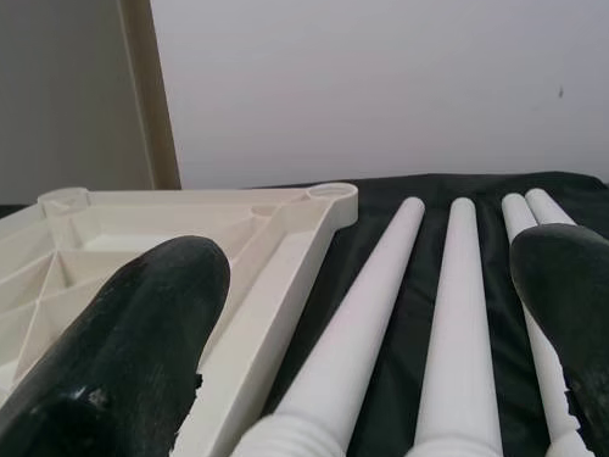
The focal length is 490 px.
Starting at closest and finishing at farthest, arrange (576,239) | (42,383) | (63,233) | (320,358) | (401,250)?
1. (42,383)
2. (576,239)
3. (320,358)
4. (401,250)
5. (63,233)

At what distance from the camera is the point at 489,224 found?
432 mm

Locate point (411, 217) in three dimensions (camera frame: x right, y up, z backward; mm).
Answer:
(92, 10, -419)

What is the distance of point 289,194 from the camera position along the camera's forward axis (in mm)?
495

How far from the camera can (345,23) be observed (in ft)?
1.927

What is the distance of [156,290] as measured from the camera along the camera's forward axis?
2.94 inches

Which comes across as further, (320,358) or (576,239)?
(320,358)

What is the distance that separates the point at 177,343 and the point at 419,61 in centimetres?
57.9

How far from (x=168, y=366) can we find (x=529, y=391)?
0.700ft

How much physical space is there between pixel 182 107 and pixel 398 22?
0.989 feet

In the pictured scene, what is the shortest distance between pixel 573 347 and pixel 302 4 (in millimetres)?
592

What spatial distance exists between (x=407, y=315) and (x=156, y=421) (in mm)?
261

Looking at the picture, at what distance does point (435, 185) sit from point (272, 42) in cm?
27.2

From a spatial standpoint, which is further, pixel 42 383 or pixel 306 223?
pixel 306 223

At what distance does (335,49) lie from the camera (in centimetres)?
59.9

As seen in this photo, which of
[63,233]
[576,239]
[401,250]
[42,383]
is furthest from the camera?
[63,233]

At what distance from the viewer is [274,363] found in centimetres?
26.0

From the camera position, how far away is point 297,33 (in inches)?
23.69

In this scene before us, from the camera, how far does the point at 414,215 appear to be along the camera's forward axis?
42.8cm

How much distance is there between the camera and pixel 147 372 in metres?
0.068

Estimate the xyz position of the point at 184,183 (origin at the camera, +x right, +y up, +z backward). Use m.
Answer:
(-0.165, 0.063, -0.693)

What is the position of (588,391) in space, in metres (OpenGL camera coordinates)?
(0.044, -0.025, -0.075)

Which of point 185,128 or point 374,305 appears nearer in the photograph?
point 374,305
